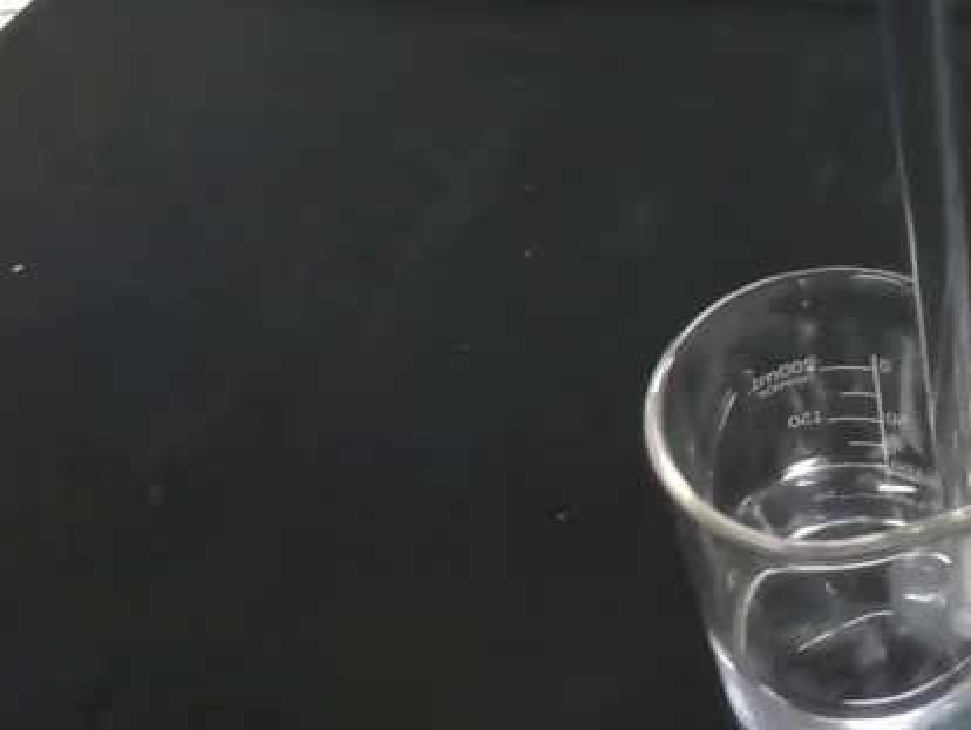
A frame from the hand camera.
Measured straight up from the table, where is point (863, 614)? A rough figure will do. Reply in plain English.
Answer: It's 60 mm up.
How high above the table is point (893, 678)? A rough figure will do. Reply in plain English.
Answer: Its height is 44 mm.
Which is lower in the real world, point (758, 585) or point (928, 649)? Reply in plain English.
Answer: Point (928, 649) is lower.
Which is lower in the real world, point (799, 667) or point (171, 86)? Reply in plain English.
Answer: Point (171, 86) is lower.
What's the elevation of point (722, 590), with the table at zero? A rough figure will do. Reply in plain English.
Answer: Its height is 68 mm.
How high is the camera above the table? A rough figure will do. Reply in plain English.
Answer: The camera is at 306 mm.
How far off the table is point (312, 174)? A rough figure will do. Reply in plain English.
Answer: Its height is 0 mm.
